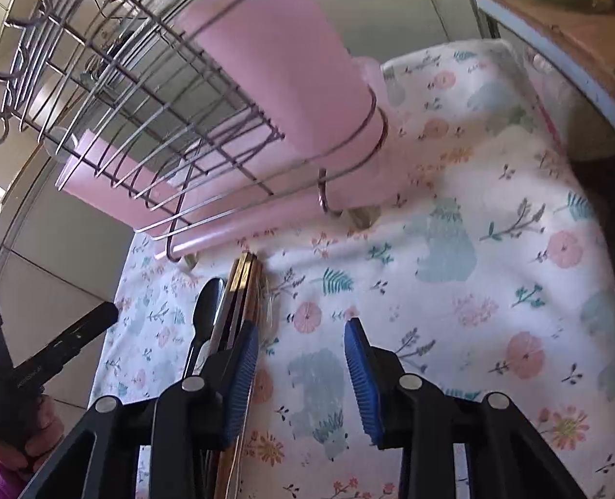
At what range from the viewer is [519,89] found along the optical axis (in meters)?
0.158

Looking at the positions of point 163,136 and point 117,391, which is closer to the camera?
point 117,391

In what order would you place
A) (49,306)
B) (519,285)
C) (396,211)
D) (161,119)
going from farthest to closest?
(161,119) > (49,306) > (396,211) > (519,285)

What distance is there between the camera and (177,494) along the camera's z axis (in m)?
0.039

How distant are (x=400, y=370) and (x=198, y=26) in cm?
15.1

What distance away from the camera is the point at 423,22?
654mm

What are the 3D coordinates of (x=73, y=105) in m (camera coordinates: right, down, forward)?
(-0.849, -0.530, 0.742)

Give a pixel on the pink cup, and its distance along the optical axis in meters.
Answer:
(290, 54), 0.109 meters

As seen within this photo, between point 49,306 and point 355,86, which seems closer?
point 355,86

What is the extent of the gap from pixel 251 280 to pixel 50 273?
822 mm

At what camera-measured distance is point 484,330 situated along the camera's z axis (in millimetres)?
124

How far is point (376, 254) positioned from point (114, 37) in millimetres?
1800

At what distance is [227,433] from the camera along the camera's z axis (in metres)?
0.066

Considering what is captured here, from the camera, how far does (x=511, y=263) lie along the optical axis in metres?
0.130

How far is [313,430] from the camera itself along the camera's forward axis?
0.145 meters

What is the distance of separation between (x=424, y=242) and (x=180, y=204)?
23.3cm

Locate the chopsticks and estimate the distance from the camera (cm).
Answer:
[242, 291], 21.7 cm

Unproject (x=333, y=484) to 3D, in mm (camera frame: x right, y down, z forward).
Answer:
(14, 125, 122)

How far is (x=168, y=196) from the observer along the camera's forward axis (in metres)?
0.273
